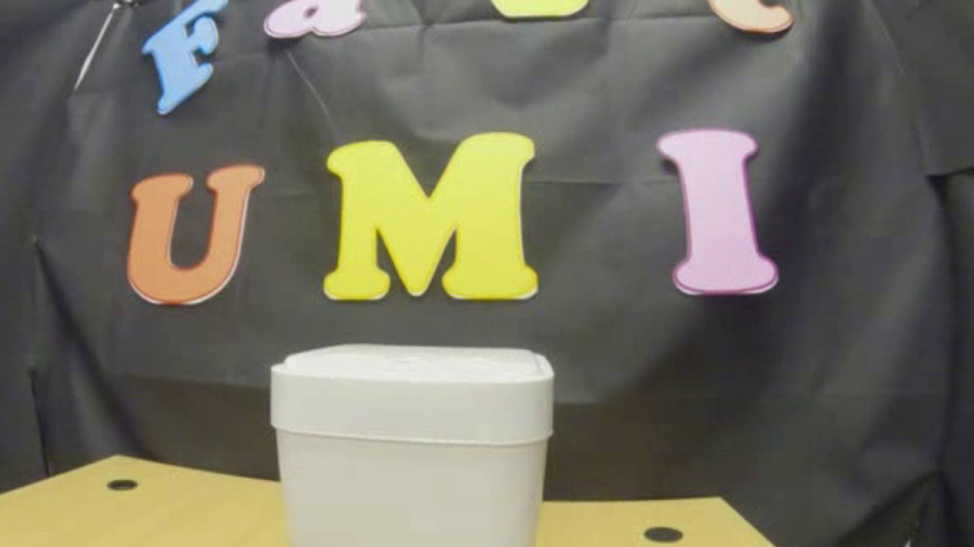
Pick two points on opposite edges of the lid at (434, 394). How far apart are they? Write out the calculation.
True span ≈ 18.9 cm
Edges: (271, 390), (550, 397)
Apparent span = √((550 − 271)² + (397 − 390)²) = 279 px
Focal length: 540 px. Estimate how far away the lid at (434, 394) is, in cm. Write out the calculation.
Depth = focal length × true span / apparent span = 540 × 18.9 / 279 = 36.6 cm
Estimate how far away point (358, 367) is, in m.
0.368
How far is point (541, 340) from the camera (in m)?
0.814
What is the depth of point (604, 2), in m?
0.774
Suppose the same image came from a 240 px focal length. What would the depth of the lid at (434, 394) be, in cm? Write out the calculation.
Depth = focal length × true span / apparent span = 240 × 18.9 / 279 = 16.3 cm
